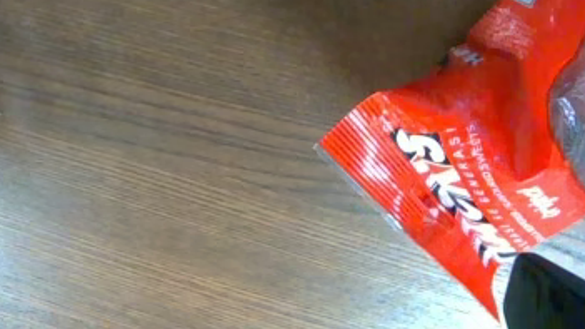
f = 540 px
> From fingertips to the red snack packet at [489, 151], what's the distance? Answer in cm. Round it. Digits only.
12
